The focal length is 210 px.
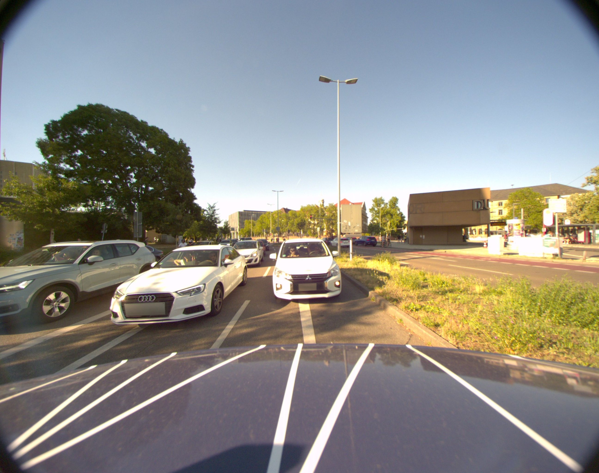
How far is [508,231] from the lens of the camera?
19228 millimetres

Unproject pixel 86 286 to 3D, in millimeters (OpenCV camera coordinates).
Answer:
(-5008, 1127, 4918)

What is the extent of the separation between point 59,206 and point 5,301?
8737 millimetres

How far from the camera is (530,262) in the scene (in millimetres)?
11626

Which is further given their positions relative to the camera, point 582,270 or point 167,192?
point 167,192

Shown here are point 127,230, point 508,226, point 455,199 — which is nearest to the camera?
point 508,226

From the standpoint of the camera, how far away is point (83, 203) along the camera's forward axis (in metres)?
10.7

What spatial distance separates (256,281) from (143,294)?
184 inches

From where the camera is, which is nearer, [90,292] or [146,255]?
[90,292]

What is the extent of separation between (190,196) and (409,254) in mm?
30666

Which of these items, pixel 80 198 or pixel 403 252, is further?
pixel 403 252

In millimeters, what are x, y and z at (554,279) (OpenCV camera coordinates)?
(9126, 1462, 7559)

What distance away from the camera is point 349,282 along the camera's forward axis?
6.91 metres

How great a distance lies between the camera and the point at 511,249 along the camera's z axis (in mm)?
18980

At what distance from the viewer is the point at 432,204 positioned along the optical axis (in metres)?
29.5

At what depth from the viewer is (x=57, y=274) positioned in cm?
449

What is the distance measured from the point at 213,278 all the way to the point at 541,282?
10.5 m

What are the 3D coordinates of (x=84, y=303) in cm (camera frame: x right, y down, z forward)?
(-502, 151, 488)

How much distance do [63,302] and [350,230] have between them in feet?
35.9

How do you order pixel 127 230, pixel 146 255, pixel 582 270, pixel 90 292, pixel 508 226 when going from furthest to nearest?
pixel 127 230 > pixel 508 226 > pixel 582 270 > pixel 146 255 > pixel 90 292

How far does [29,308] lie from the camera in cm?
386

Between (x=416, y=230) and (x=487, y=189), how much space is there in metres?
10.0

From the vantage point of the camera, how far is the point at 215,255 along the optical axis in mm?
5299
